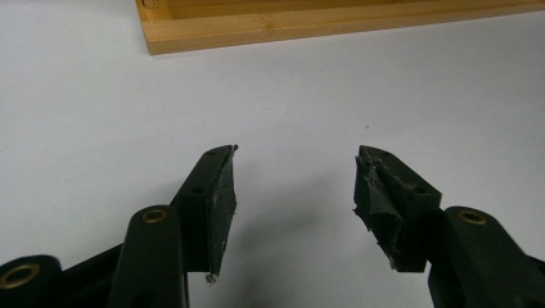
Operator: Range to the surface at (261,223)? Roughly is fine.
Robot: 12 centimetres
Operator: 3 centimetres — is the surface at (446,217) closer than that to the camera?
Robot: nope
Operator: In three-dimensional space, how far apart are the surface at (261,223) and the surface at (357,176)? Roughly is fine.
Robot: 5 centimetres
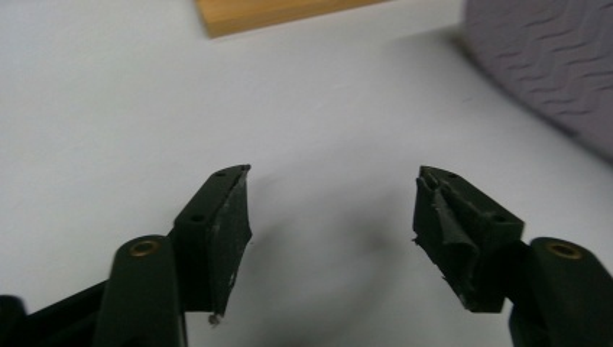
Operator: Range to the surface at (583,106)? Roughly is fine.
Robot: 13 centimetres
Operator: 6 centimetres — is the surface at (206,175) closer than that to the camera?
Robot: nope
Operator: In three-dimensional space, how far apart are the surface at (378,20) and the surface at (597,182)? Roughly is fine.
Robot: 14 centimetres
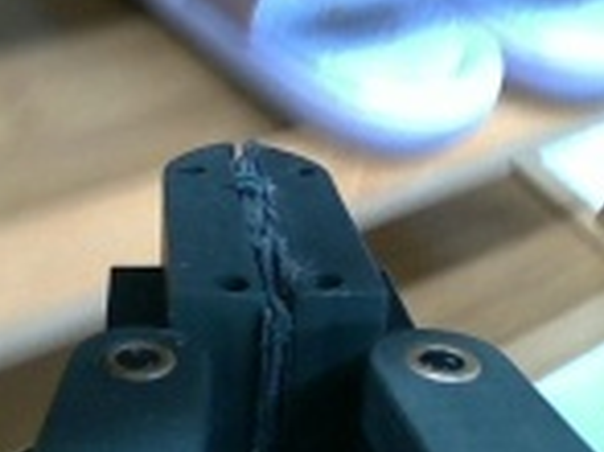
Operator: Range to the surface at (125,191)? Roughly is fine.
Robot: 17 centimetres
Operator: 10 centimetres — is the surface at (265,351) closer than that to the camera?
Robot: yep
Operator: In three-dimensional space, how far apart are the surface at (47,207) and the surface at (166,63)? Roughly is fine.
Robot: 6 centimetres
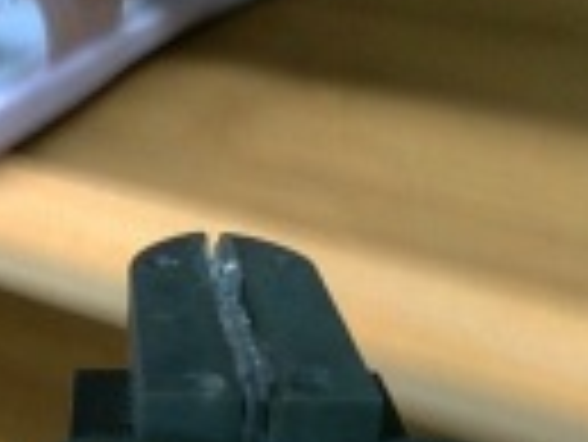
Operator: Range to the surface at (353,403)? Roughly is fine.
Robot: 8 centimetres
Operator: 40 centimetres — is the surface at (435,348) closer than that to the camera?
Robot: yep
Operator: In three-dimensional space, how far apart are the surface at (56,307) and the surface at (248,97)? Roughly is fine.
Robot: 23 centimetres
